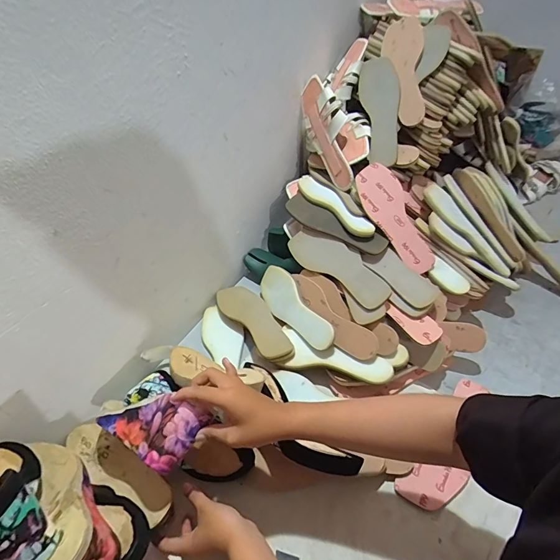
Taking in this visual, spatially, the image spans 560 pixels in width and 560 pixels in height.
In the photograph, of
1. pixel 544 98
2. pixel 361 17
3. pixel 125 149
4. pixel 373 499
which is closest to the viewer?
pixel 125 149

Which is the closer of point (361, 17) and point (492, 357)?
point (492, 357)

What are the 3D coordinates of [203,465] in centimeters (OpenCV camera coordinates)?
(-11.3, 27.5, 52.8)

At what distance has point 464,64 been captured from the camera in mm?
678

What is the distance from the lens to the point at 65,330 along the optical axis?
498mm

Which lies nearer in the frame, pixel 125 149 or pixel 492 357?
pixel 125 149

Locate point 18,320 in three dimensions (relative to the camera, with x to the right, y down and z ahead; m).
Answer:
(-0.318, 0.050, 0.432)

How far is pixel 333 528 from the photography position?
1.651ft

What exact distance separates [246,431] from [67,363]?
11.74 inches

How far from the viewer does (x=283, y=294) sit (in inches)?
28.41

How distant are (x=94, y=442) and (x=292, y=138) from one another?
731mm

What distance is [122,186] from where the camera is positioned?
19.10 inches

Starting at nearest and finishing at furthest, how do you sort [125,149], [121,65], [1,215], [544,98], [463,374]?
1. [1,215]
2. [121,65]
3. [125,149]
4. [463,374]
5. [544,98]

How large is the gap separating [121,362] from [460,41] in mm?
864

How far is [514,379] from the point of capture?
0.641 metres

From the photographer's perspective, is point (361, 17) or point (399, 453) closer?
point (399, 453)

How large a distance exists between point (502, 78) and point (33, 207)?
1291 mm

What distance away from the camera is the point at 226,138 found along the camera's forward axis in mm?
625

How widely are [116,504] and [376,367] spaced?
415mm

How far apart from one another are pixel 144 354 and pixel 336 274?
15.24 inches

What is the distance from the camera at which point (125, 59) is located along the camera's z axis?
0.418m

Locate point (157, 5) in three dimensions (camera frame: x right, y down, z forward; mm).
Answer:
(-146, -327, 423)

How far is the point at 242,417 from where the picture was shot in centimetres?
41.2
